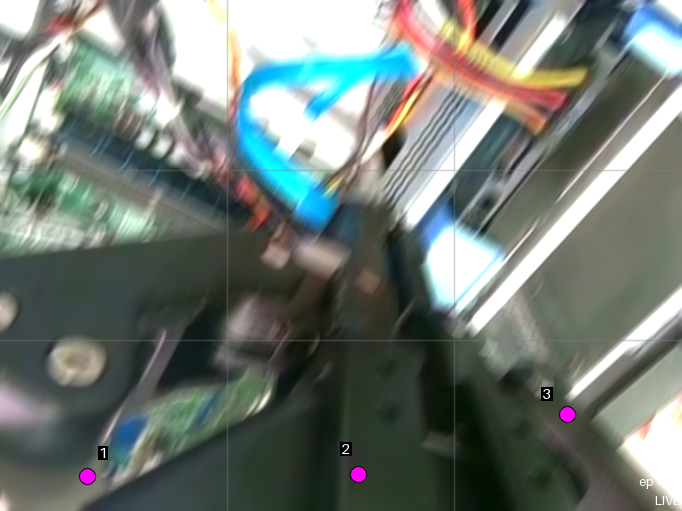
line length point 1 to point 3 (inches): 3.2
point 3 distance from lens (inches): 4.3
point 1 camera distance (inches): 2.6
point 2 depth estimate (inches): 2.6
